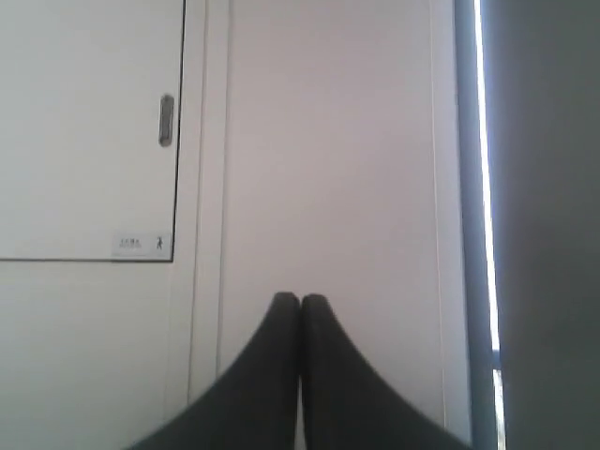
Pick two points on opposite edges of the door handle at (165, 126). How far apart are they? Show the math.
Actual size ≈ 11.4 cm
Edges: (164, 146), (167, 94)
Apparent size = √((167 − 164)² + (146 − 94)²) = 52 px
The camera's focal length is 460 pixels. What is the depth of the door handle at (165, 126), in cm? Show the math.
Distance from the camera = focal length × actual size / apparent size = 460 × 11.4 / 52 = 100.8 cm
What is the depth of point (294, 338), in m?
0.09
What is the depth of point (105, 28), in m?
1.00
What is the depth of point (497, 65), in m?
0.96
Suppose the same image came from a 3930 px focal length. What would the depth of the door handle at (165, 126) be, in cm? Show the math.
Distance from the camera = focal length × actual size / apparent size = 3930 × 11.4 / 52 = 861.6 cm
